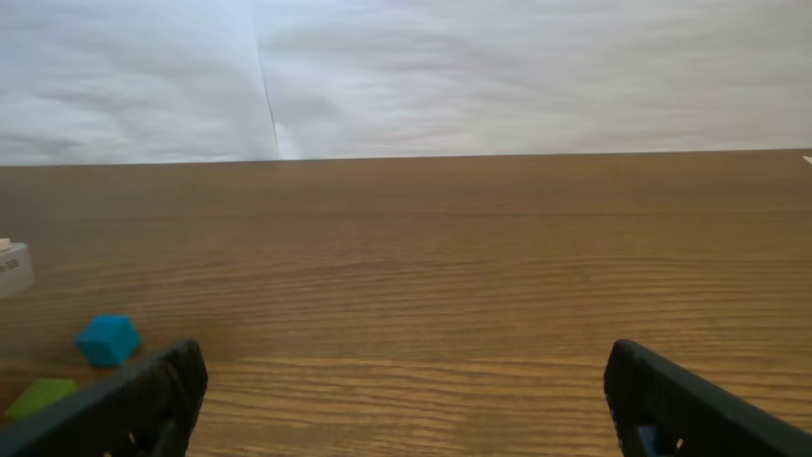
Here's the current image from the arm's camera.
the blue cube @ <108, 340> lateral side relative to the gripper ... Left.
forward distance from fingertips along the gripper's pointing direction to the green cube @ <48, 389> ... 11 cm.
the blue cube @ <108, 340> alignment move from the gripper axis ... Left: 22 cm, then down: 14 cm.
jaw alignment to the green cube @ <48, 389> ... Left: 23 cm, then down: 14 cm.
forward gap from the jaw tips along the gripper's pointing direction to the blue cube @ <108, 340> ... 16 cm.
